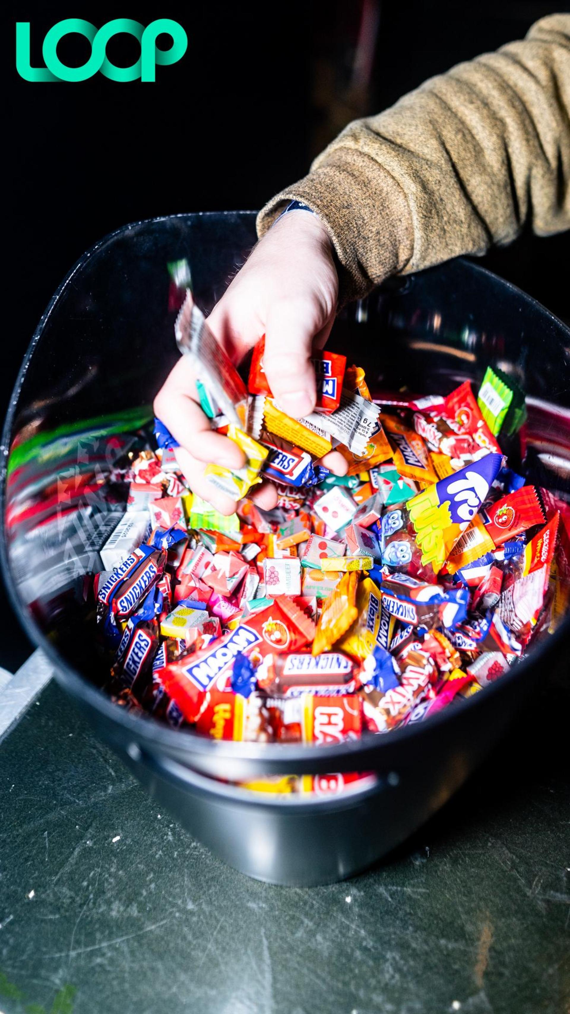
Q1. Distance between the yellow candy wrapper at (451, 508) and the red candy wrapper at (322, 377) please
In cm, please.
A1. roughly 9.9 centimeters

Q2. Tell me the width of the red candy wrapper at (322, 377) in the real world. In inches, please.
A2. roughly 1.0 inches

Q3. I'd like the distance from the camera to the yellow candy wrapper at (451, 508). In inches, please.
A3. roughly 18.8 inches

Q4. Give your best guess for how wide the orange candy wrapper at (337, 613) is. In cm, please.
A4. roughly 1.6 centimeters

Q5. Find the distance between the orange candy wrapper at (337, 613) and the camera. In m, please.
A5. roughly 0.442 meters

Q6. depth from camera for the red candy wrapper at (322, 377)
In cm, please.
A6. roughly 45.8 centimeters

